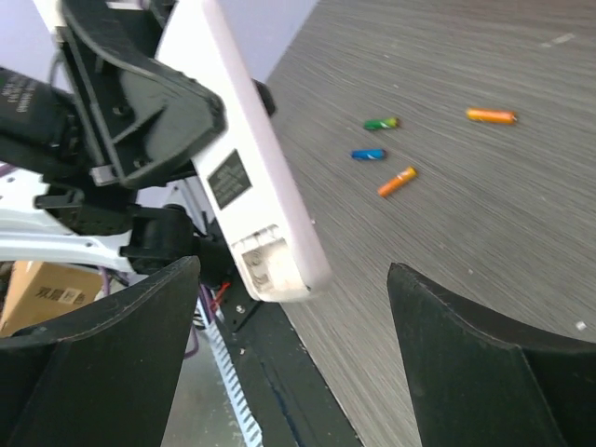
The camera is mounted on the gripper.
How far do the fingertips need to slide left or right to match up with the blue battery at (367, 154) (m)?
Should be 0.078 metres to the right.
Does the slim orange battery at (408, 174) lie closer than 0.18 metres to the tips of the claw?
No.
Is the gripper going to be short of the blue battery at (367, 154) even after moving 0.5 metres in the direction it points?
No.
